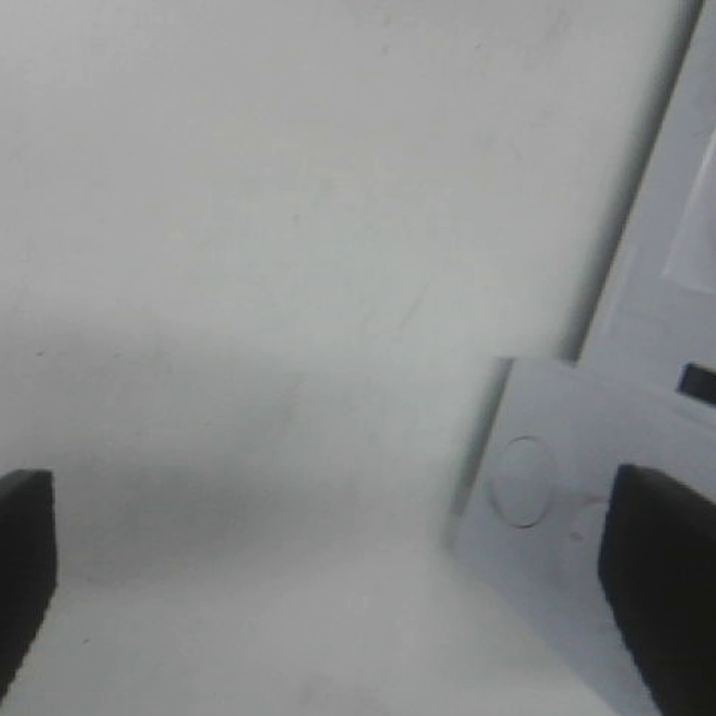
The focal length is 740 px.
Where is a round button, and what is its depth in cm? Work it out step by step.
Location: (525, 469)
Endpoints: (522, 439), (522, 527)
Size in pixels = 527 - 439 = 88 px
Real size ≈ 3.5 cm
Depth = focal length * real size / size in pixels = 740 * 3.5 / 88 = 29.4 cm
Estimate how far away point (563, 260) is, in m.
0.33
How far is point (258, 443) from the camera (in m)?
0.30
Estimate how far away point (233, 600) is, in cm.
31.3
